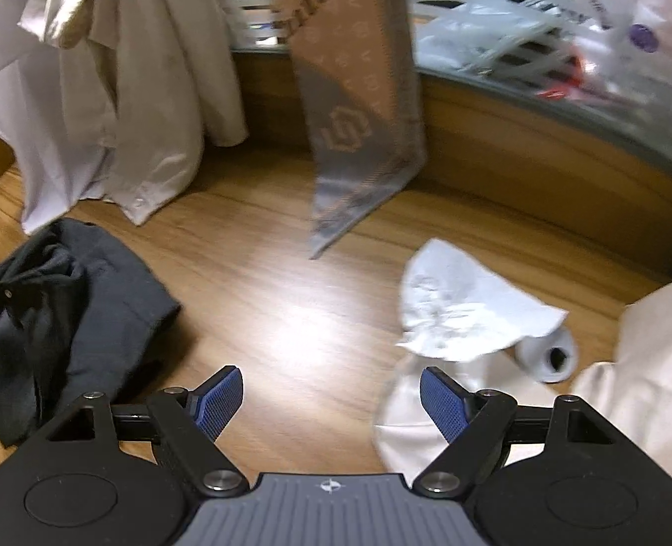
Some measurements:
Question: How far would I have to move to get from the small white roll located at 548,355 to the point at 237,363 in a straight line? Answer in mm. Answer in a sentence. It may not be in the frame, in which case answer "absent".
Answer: The actual distance between the small white roll located at 548,355 and the point at 237,363 is close to 245 millimeters.

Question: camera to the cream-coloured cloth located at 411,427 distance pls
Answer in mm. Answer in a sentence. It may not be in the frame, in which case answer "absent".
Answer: Seen from the camera, the cream-coloured cloth located at 411,427 lies at a depth of 237 millimeters.

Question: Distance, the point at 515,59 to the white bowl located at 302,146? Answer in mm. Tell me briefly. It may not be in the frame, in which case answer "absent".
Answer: absent

